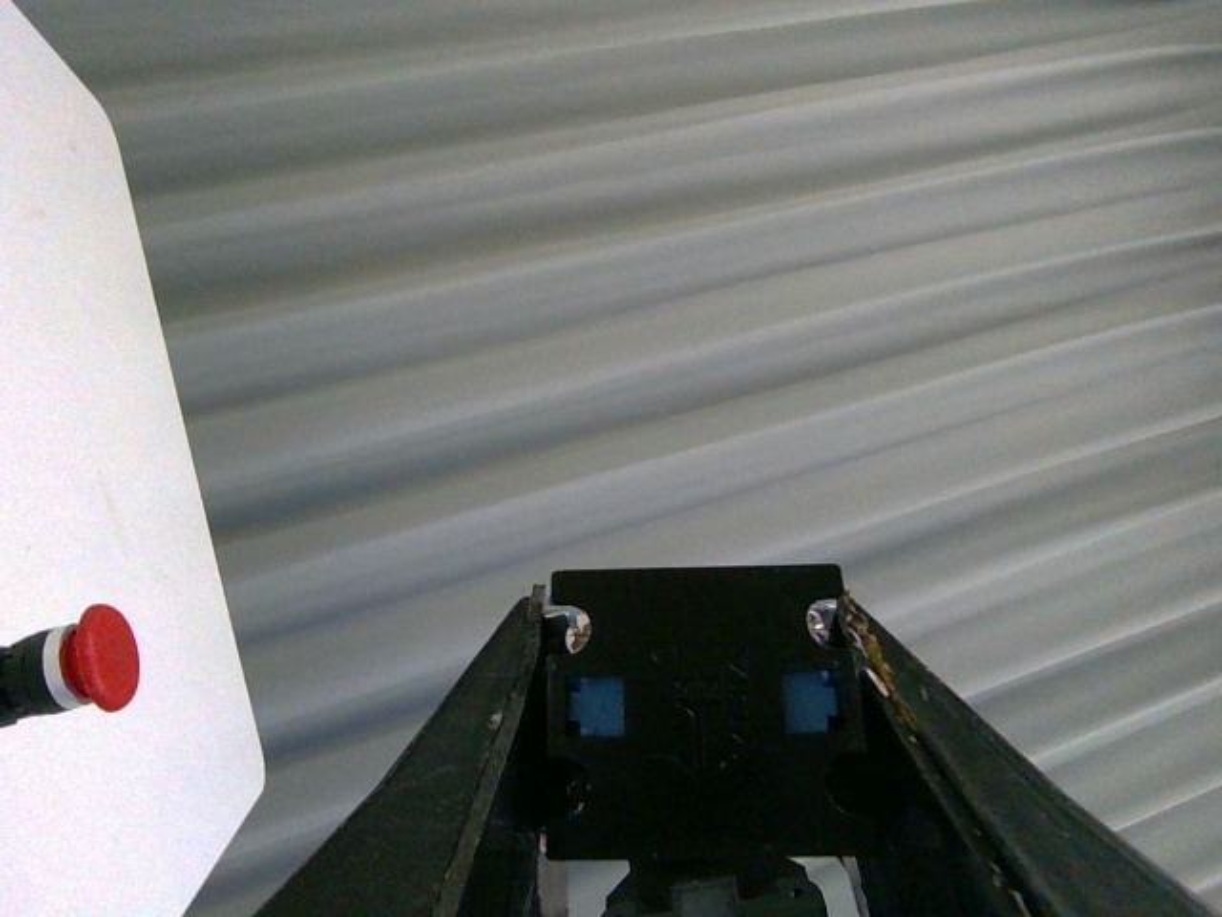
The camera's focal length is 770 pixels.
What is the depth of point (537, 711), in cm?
7.7
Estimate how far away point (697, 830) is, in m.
0.076
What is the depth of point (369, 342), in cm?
87.3
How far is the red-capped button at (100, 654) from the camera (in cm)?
23.2
